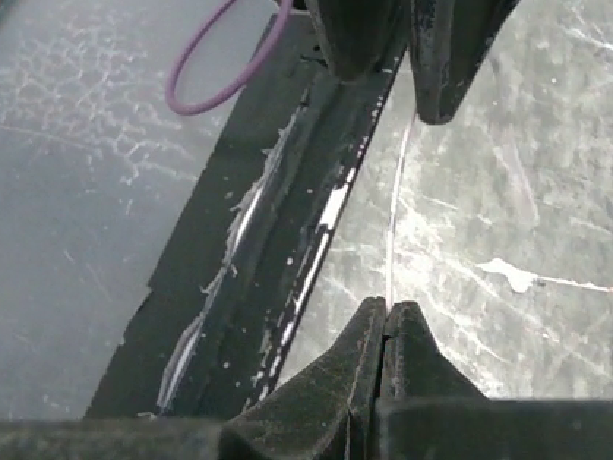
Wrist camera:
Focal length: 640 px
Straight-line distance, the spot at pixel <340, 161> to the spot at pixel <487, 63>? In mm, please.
132 millimetres
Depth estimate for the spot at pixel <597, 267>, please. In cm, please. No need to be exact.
36 centimetres
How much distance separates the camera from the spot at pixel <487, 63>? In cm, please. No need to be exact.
46 centimetres
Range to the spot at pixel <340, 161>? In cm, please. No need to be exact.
46 centimetres
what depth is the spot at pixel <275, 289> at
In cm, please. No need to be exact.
43 centimetres
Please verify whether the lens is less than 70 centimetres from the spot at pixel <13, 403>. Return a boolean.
true
